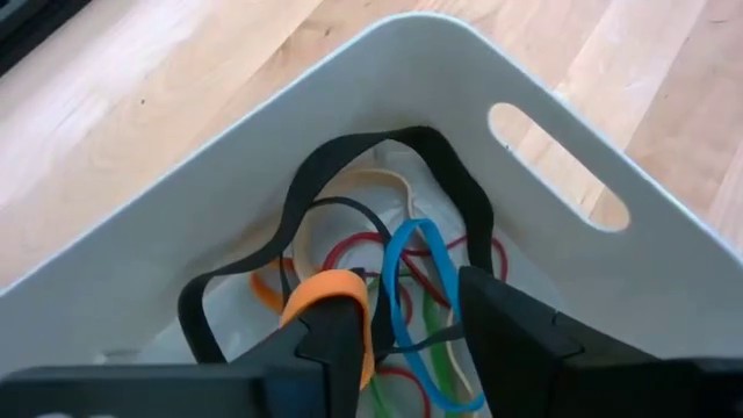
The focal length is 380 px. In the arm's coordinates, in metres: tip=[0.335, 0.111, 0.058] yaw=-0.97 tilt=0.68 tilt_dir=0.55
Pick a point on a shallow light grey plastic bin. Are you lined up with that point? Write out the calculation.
Shallow light grey plastic bin: at (646, 280)
Where the gripper would land if lowered vertically: (396, 294)
Error right in the picture ≈ 0.079 m
Error up in the picture ≈ 0.002 m
Picture right, in the arm's axes = (cos(yaw), sin(yaw)) = (cos(-0.97), sin(-0.97)) = (0.565, -0.825)
Picture up, in the arm's axes = (-sin(yaw), cos(yaw)) = (0.825, 0.565)
Move = error right × picture right + error up × picture up = 0.079 × (0.565, -0.825) + 0.002 × (0.825, 0.565) = (0.046, -0.064) m
New position = tip + move = (0.335, 0.111) + (0.046, -0.064) = (0.381, 0.047) m
Distance to move = √(0.046² + (-0.064)²) = 0.079 m
Lined up (within 0.02 m)? 0.079 ≥ 0.02, so no
